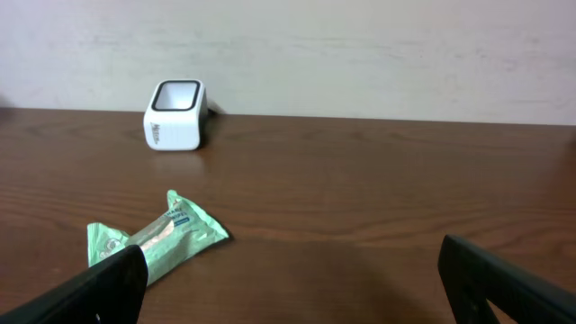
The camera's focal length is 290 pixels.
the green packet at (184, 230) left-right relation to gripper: left
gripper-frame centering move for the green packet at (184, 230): left: 0.096 m, down: 0.104 m
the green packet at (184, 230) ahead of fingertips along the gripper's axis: 0.151 m
